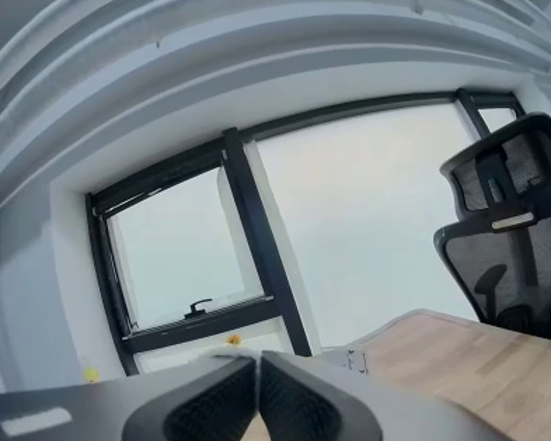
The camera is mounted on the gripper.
How far apart are point [112, 159] and point [302, 253] in real space, point to point? 41.0 inches
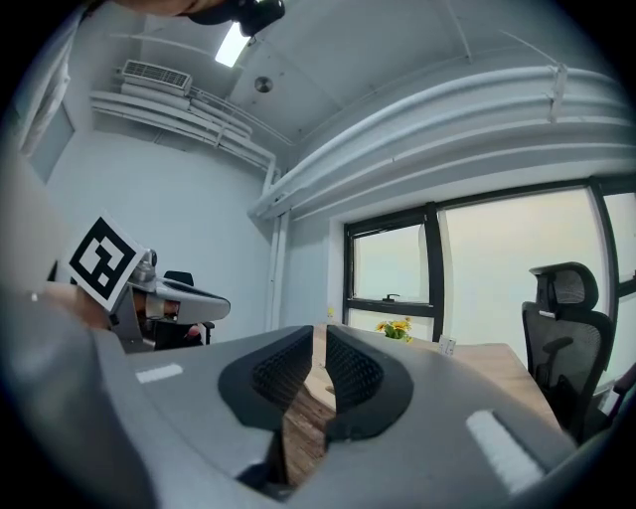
How far apart are point [441, 165] and point [423, 321] in real space, point to point? 48.5 inches
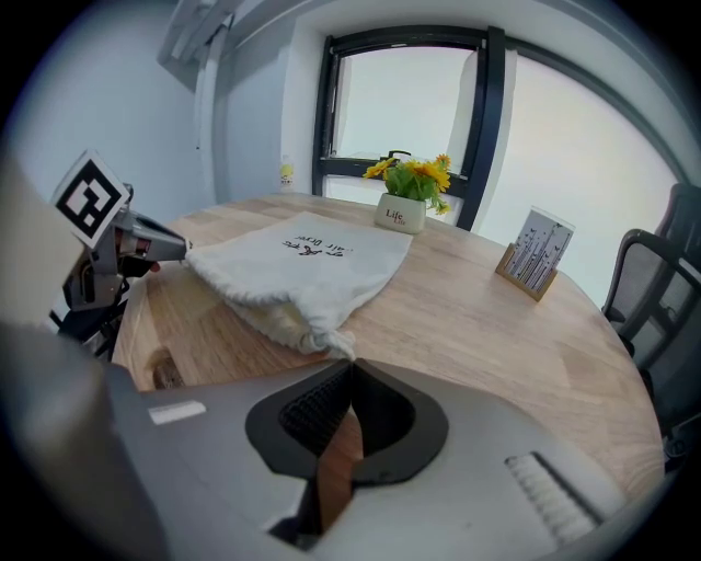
How far apart are point [482, 354] and point [421, 194] in real space, point to point? 12.8 inches
